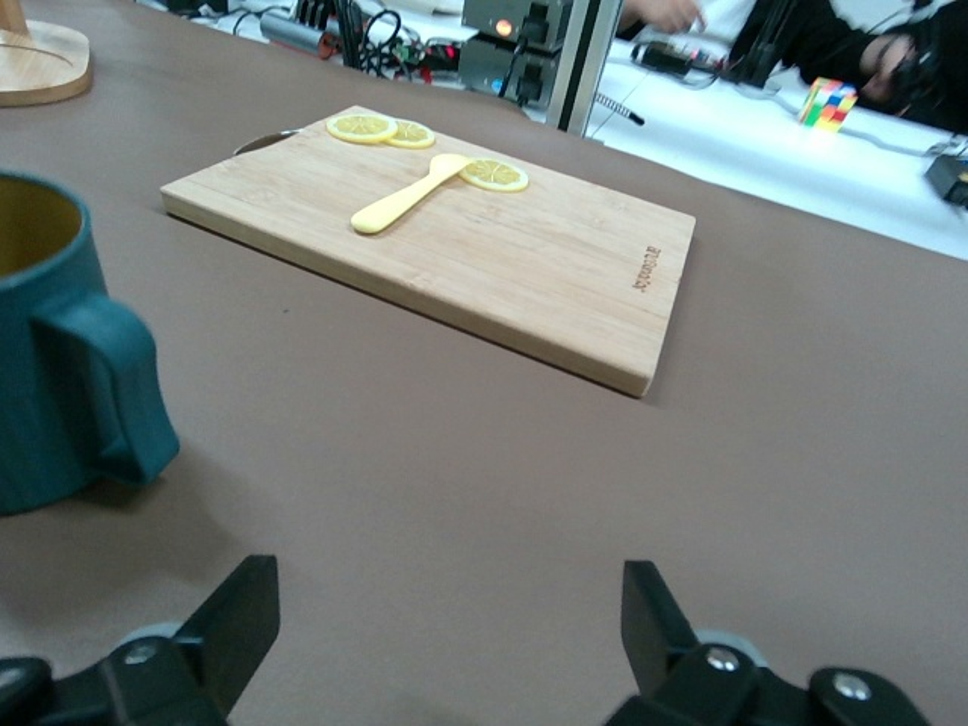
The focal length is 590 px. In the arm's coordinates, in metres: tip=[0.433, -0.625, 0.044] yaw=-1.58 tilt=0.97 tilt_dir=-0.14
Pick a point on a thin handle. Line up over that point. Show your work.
Thin handle: pixel (96, 321)
Going straight down, the gripper lands at: (431, 669)
Offset right in the picture: about -0.115 m
Offset up in the picture: about 0.059 m
Picture right, in the arm's axes = (cos(yaw), sin(yaw)) = (cos(-1.58), sin(-1.58)) = (-0.009, -1.000)
Picture up, in the arm's axes = (-sin(yaw), cos(yaw)) = (1.000, -0.009)
Move = offset right * picture right + offset up * picture up = -0.115 * (-0.009, -1.000) + 0.059 * (1.000, -0.009) = (0.060, 0.114) m
Target = tip + move = (0.433, -0.625) + (0.060, 0.114) = (0.493, -0.511) m
Distance to move = sqrt(0.060^2 + 0.114^2) = 0.129 m
Already lined up (within 0.02 m)? 0.129 >= 0.02, so no
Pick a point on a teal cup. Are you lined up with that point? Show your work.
Teal cup: pixel (82, 407)
Going straight down, the gripper lands at: (431, 669)
Offset right in the picture: about -0.130 m
Offset up in the picture: about 0.061 m
Picture right, in the arm's axes = (cos(yaw), sin(yaw)) = (cos(-1.58), sin(-1.58)) = (-0.009, -1.000)
Picture up, in the arm's axes = (-sin(yaw), cos(yaw)) = (1.000, -0.009)
Move = offset right * picture right + offset up * picture up = -0.130 * (-0.009, -1.000) + 0.061 * (1.000, -0.009) = (0.062, 0.129) m
Target = tip + move = (0.433, -0.625) + (0.062, 0.129) = (0.495, -0.496) m
Distance to move = sqrt(0.062^2 + 0.129^2) = 0.143 m
Lined up (within 0.02 m)? 0.143 >= 0.02, so no
